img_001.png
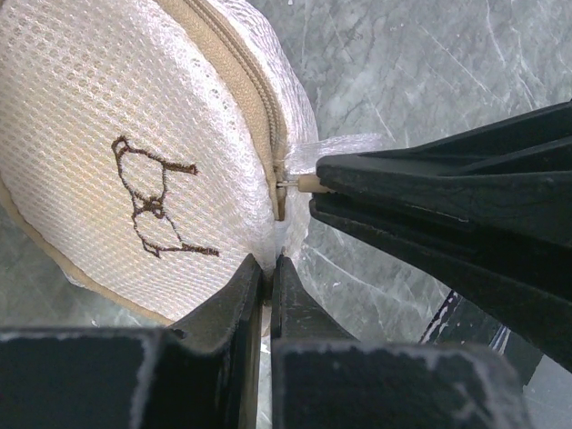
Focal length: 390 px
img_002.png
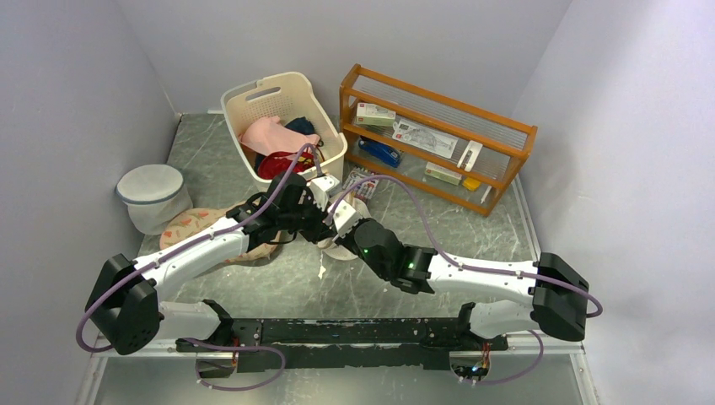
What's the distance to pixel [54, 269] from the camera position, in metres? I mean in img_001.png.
0.241 metres.
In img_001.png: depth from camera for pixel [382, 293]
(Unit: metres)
0.309 metres.
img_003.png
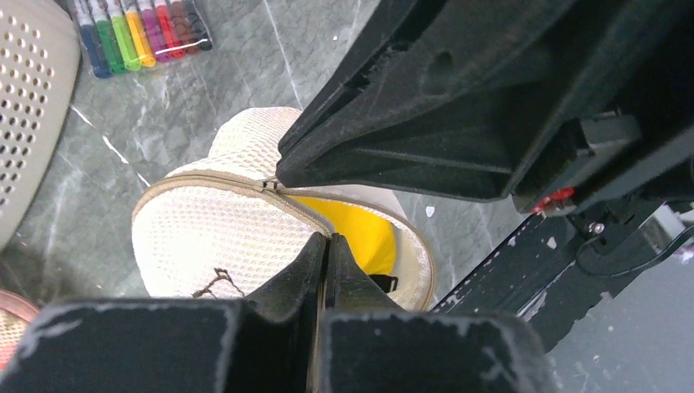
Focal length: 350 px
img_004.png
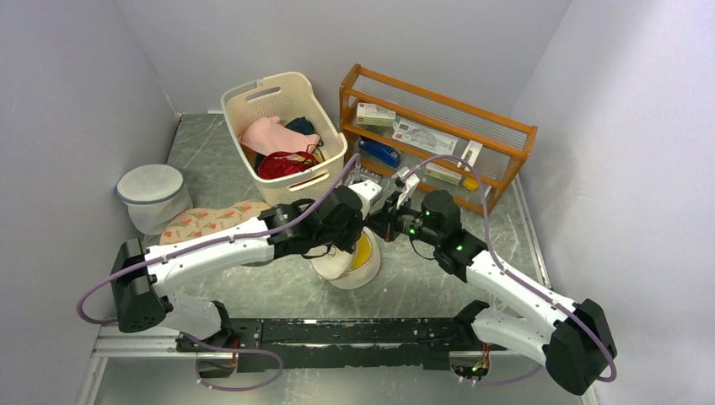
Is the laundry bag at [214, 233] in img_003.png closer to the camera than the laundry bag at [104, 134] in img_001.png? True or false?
False.
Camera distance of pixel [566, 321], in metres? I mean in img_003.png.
0.350 metres.
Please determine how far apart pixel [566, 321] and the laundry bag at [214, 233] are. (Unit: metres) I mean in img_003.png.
0.353 metres.
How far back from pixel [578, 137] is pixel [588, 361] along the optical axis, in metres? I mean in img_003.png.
0.281 metres.
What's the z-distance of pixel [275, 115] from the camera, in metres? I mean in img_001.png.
0.117 metres.
